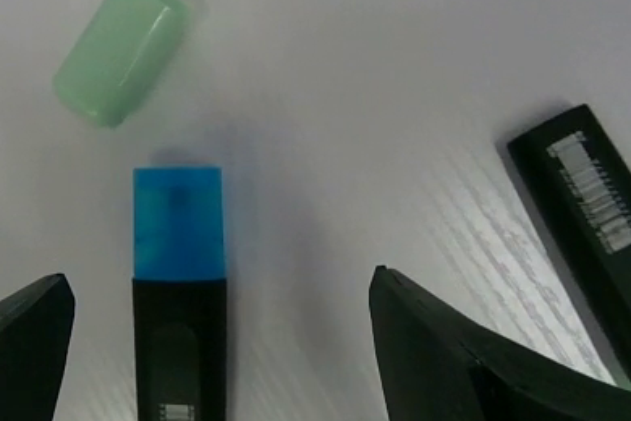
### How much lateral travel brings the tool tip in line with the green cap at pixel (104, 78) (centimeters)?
left by 3.3 centimeters

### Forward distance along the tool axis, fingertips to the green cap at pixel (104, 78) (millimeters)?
approx. 60 millimeters

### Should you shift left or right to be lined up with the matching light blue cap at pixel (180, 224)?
left

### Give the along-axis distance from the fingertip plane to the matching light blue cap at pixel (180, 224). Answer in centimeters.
approx. 2.9 centimeters

